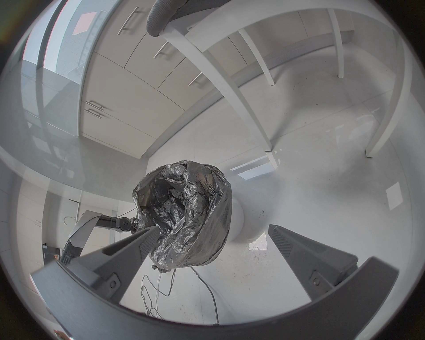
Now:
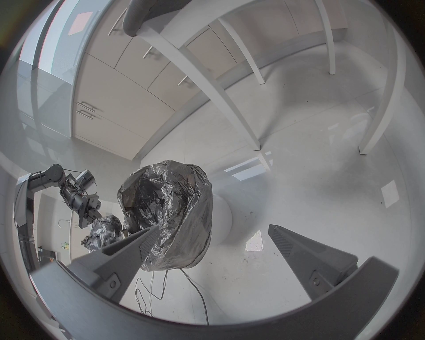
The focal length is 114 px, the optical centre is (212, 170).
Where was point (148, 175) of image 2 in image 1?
[165, 175]
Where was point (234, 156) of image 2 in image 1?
[245, 157]
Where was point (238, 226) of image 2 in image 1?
[249, 224]
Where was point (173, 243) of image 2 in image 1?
[196, 241]
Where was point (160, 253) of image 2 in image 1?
[183, 251]
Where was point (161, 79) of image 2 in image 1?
[171, 78]
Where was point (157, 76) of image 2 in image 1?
[167, 76]
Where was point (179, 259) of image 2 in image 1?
[199, 256]
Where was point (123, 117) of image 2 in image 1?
[132, 116]
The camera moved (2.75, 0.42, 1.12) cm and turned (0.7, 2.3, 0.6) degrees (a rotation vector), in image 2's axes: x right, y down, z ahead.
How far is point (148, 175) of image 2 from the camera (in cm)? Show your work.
Match in image 1: (165, 175)
Lens distortion: too large to triangulate
Depth by eye ≈ 26.2 cm
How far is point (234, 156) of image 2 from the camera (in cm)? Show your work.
Match in image 1: (245, 157)
Lens distortion: small
With the camera's turn undone = (245, 157) rotated by (-0.7, -2.3, -0.6) degrees = (240, 158)
Shift in x = 240 - 234 = 6 px, too small to triangulate
Depth by eye ≈ 42.6 cm
